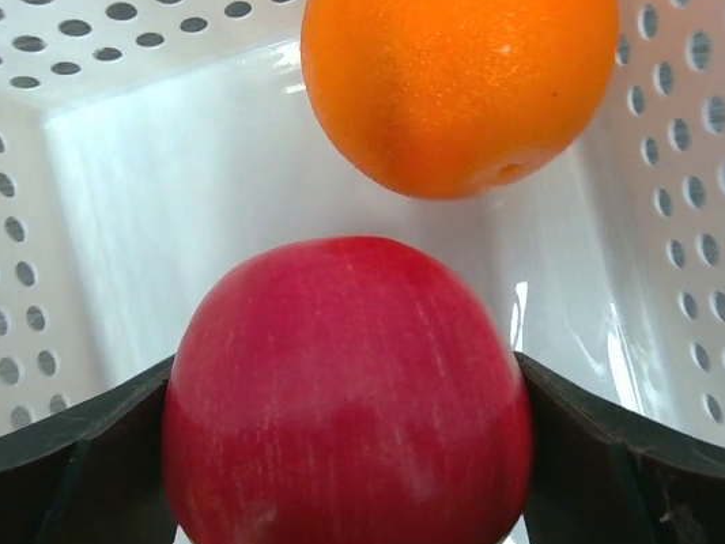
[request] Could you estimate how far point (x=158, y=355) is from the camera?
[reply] 19 cm
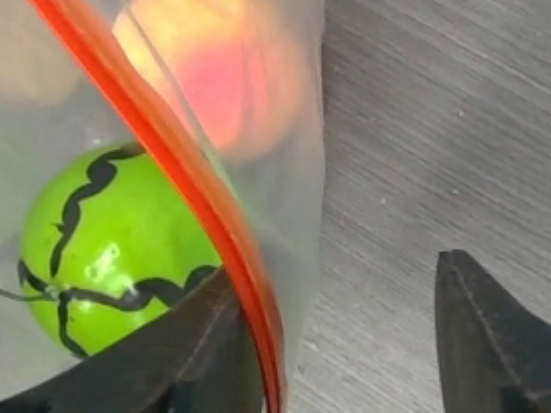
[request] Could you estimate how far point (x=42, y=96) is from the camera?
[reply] 39 cm
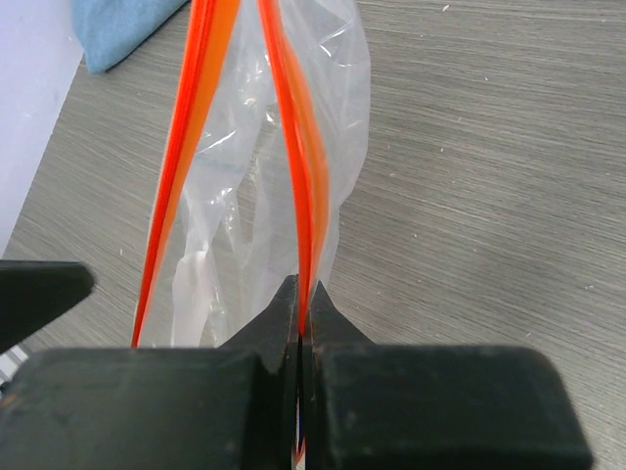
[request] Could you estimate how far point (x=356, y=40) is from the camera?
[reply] 34 cm
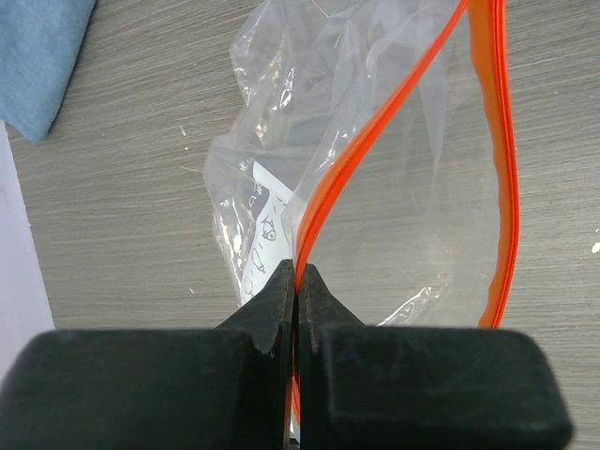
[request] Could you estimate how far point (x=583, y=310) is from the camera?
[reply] 28 cm
